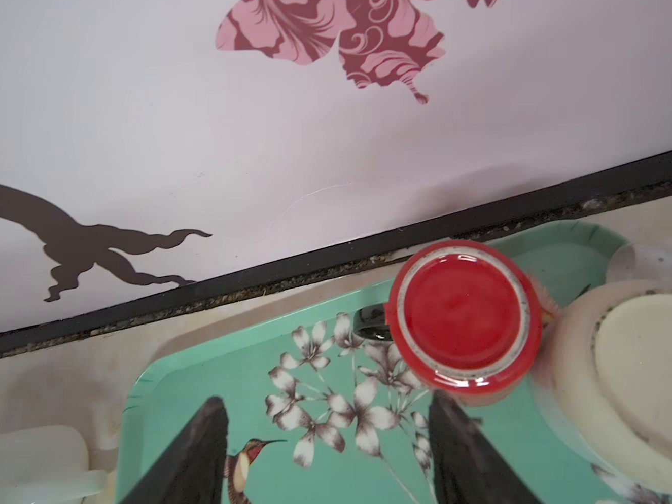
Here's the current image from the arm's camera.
Along the gripper's forward direction, how far do the fingertips have left to the teal flowered tray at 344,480 in metres? No need to be exact. Format: JSON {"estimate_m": 0.08}
Looking down the gripper's axis, how far ahead of the tips is the mug at 9,487 in metres? No need to be exact. Format: JSON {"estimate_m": 0.09}
what in-plane offset gets the end effector aligned with the mug at 9,487 in the wrist cam view
Measure in metres. No need to be exact. Format: JSON Count right and up as positive. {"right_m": -0.24, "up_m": -0.21}
Looking at this frame, should the TCP go left to align with the teal flowered tray? Format: JSON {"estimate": false}
